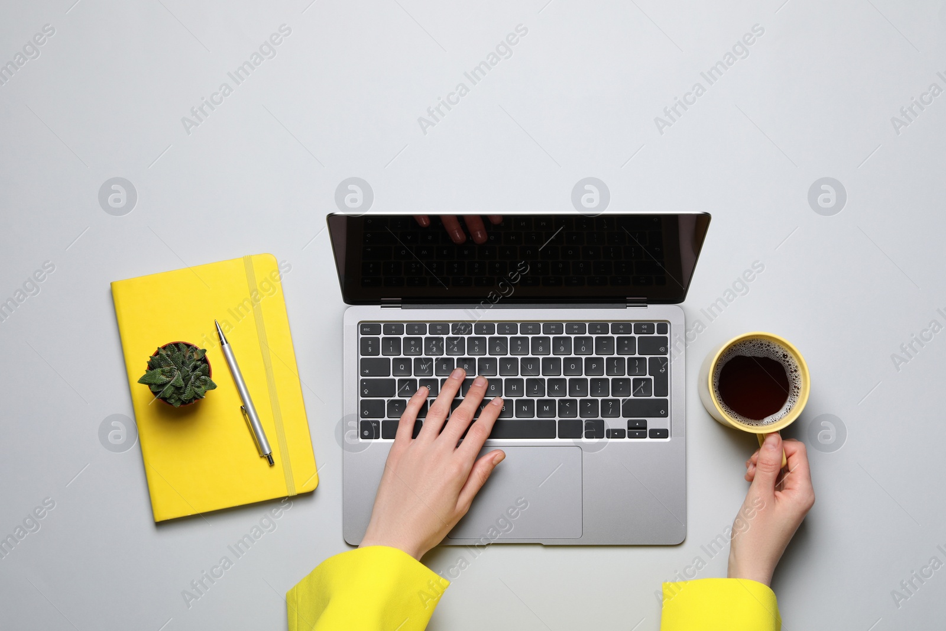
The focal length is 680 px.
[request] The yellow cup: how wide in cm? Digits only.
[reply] 8.3
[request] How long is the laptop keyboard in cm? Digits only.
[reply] 26.8
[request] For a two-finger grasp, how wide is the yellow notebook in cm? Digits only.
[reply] 15.0
